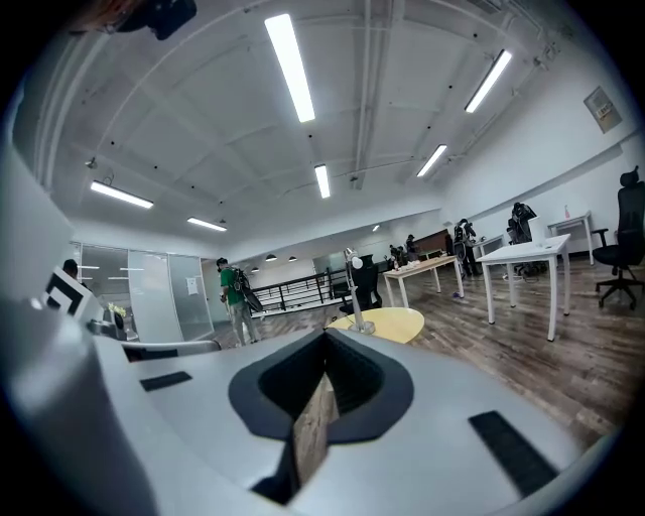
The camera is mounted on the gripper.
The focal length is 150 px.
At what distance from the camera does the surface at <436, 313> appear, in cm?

196.8 centimeters.

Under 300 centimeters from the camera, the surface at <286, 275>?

No.

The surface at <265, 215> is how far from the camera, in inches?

201.8 inches.

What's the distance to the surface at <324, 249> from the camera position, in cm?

586.5 centimeters.

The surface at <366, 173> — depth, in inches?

160.4 inches.

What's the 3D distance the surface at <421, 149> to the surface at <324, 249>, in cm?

453.5 centimeters.

